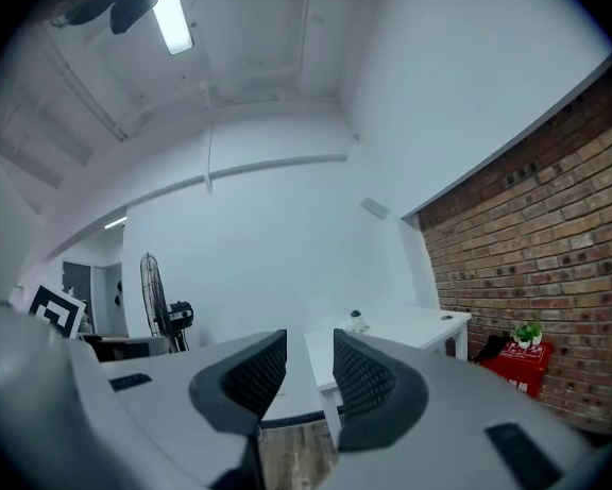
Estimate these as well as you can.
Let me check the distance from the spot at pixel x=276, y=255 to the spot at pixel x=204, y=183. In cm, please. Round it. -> Roughly 89 cm in a straight line.
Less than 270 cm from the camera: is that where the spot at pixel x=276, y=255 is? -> yes
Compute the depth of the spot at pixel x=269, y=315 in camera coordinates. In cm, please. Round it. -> It's roughly 99 cm from the lens.
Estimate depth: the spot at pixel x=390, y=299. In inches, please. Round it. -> The spot at pixel x=390, y=299 sits about 42 in away.
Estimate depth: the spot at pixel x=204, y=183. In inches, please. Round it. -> 47 in from the camera.
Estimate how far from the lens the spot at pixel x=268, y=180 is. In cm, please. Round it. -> Maybe 124 cm.
